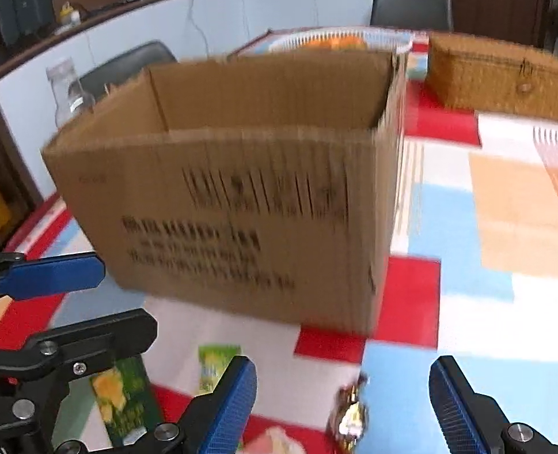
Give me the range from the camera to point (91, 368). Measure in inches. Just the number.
4.2
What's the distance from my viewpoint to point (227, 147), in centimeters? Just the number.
15.0
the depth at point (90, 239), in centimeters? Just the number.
25.9
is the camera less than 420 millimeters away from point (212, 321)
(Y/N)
Y
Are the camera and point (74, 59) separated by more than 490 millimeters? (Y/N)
Y
